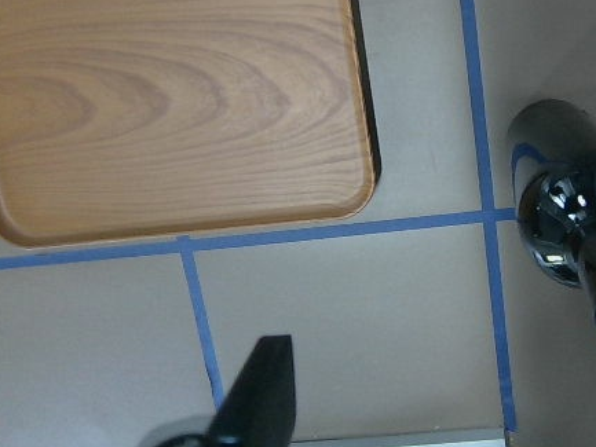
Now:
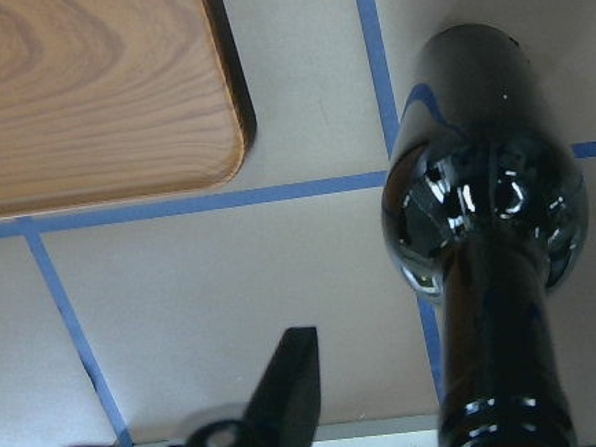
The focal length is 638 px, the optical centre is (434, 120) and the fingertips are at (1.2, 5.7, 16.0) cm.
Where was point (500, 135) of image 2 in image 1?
out of view
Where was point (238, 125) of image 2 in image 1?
[372, 169]
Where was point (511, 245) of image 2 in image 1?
out of view
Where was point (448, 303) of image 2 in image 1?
[581, 265]
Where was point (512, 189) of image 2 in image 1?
out of view
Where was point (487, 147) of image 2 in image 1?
[591, 172]
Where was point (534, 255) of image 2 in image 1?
out of view
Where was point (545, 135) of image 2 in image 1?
out of view
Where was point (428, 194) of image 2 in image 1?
[552, 204]
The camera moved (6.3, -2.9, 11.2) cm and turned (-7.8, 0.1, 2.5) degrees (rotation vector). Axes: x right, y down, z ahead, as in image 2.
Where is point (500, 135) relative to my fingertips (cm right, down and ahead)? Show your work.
Match in image 1: out of view, so can't triangulate
Estimated depth ≈ 21.0 cm
Right of the camera = (x − centre x) × depth ÷ focal length = (500 − 434) × 21.0 ÷ 638 = 2.2 cm
Down from the camera = (y − centre y) × depth ÷ focal length = (135 − 120) × 21.0 ÷ 638 = 0.5 cm
Offset = (right, down, depth) − fingertips = (2.2, 0.5, 21.0) − (1.2, 5.7, 16.0) = (1.0, -5.2, 5.0) cm
Would the fingertips close on that exact spot? no
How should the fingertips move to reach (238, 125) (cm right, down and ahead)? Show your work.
Match in image 1: (372, 169)
Lens distortion: small
With the camera's turn undone = (372, 169) rotated by (7.8, -0.1, -2.5) degrees = (371, 85)
Shift in x = 371 − 238 = 133 px
Pixels from centre = 371 − 434 = -63 px
Depth = (focal length × move right − pixels from centre × move ahead) ÷ shift = (638 × 6.3 − (-63) × 11.2) ÷ 133 = (4019.4 − (-705.6)) ÷ 133 = 4725 ÷ 133 = 35.5 cm
Right of the camera = (x − centre x) × depth ÷ focal length = (238 − 434) × 35.5 ÷ 638 = -10.9 cm
Down from the camera = (y − centre y) × depth ÷ focal length = (125 − 120) × 35.5 ÷ 638 = 0.3 cm
Offset = (right, down, depth) − fingertips = (-10.9, 0.3, 35.5) − (1.2, 5.7, 16.0) = (-12.1, -5.4, 19.5) cm
Would the fingertips close on that exact spot? no
